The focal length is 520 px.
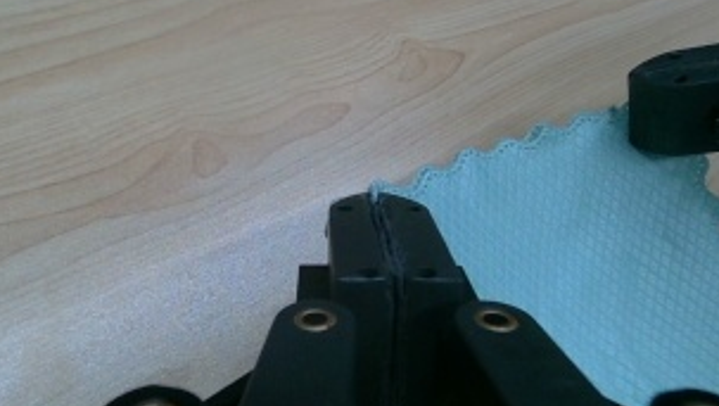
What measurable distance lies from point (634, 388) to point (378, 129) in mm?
116

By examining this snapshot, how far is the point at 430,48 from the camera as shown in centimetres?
22.7

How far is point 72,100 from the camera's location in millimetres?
163

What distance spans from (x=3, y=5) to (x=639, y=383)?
242mm

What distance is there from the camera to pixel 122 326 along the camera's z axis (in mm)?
133

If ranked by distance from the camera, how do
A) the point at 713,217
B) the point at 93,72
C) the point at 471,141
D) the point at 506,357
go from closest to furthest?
1. the point at 506,357
2. the point at 713,217
3. the point at 93,72
4. the point at 471,141

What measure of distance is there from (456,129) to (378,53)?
0.05 metres

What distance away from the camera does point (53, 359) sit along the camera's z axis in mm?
124

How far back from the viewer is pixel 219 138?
0.17m

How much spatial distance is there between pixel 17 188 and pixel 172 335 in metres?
0.06

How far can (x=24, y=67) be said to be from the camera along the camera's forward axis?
0.16 m

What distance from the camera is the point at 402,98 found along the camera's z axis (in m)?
0.21

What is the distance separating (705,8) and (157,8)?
306 millimetres

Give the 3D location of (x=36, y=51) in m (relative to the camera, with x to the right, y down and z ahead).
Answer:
(-0.111, -0.052, 0.169)

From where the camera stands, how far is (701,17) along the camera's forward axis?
308 millimetres

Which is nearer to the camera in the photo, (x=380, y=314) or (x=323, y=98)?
(x=380, y=314)

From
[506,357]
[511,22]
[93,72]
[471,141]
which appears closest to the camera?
[506,357]

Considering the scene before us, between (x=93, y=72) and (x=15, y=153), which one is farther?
(x=93, y=72)

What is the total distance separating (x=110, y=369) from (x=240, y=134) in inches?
3.36

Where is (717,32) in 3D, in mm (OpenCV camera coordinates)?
(201, -96, 304)

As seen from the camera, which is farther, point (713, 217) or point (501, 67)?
point (501, 67)

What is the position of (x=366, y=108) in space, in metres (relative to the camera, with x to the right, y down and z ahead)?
(0.002, -0.036, 0.199)

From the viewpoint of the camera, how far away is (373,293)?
76mm
